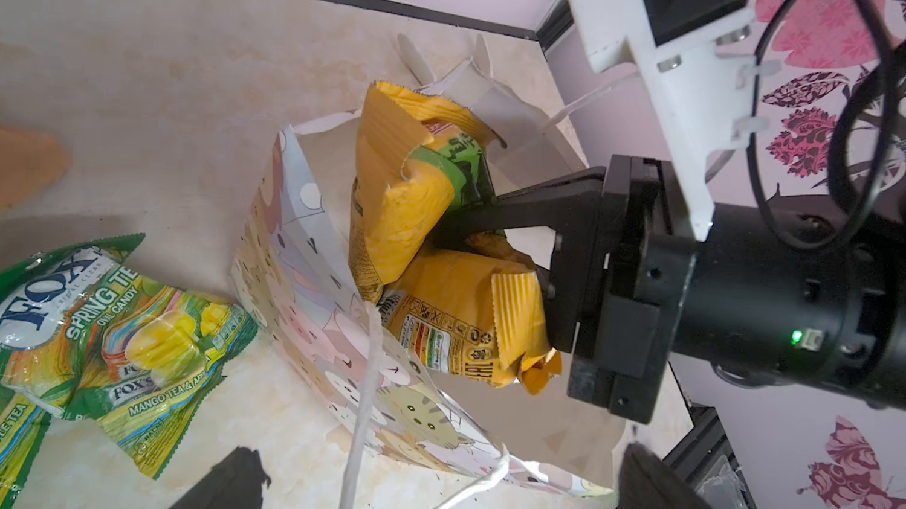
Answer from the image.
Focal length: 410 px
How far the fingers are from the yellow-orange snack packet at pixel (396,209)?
7.8 cm
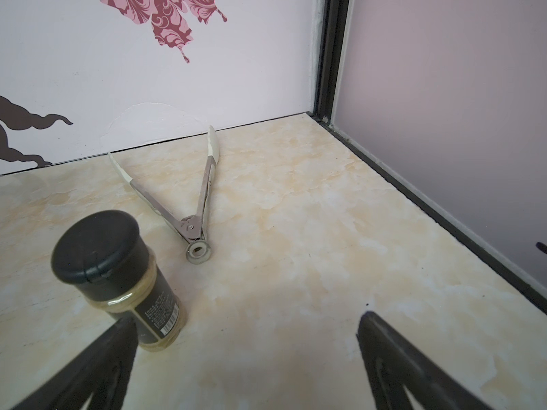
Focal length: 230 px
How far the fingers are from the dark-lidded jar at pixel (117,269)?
6.7 cm
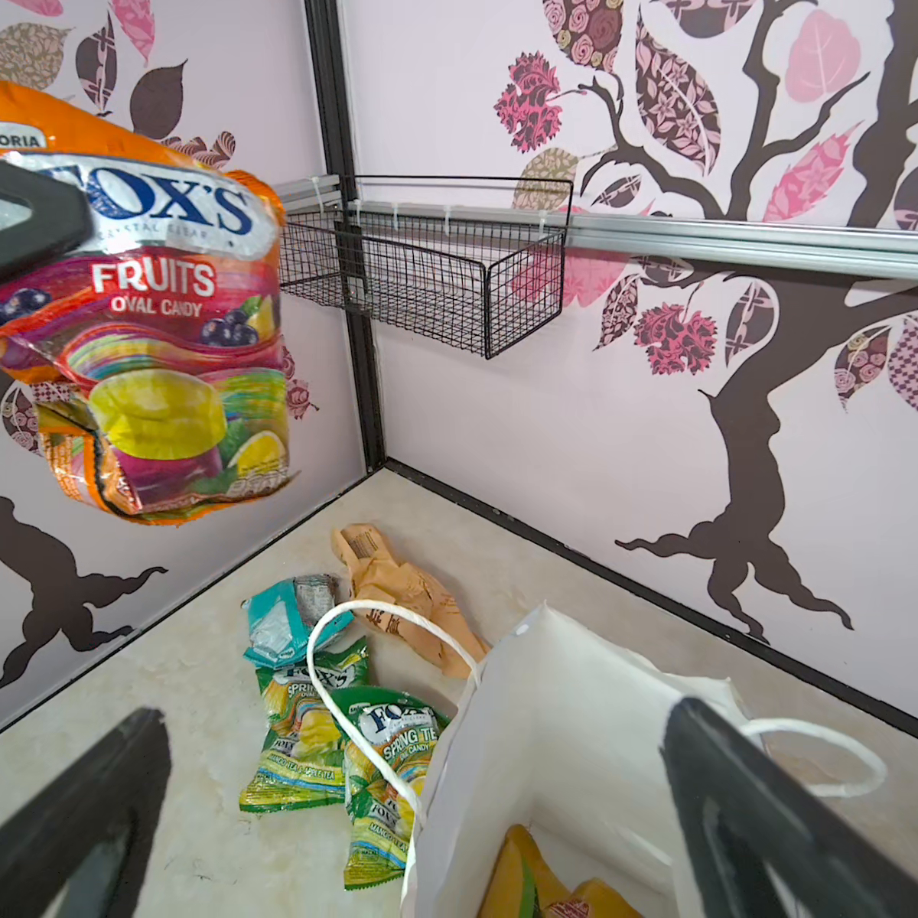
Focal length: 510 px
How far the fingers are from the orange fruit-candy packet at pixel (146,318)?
15.0 cm
